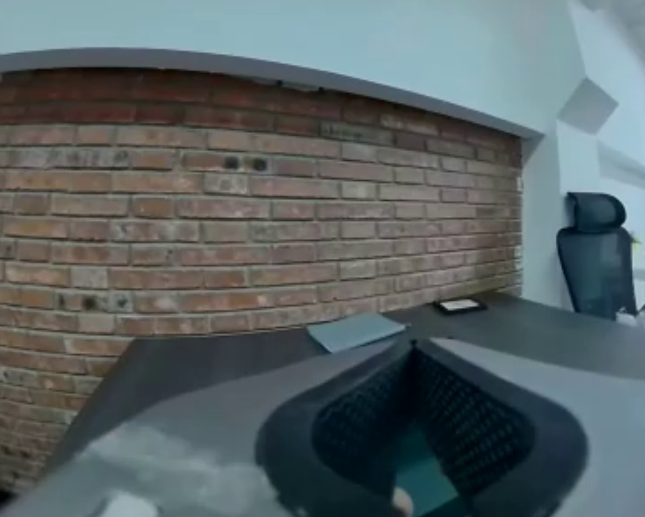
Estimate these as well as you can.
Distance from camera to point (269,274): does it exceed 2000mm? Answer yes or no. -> no
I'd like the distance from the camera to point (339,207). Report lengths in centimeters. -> 76.5cm
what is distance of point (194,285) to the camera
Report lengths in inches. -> 27.9in
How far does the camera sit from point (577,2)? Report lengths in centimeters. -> 48.4cm
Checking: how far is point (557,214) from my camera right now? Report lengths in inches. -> 30.9in
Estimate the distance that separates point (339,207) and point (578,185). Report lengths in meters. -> 0.991m
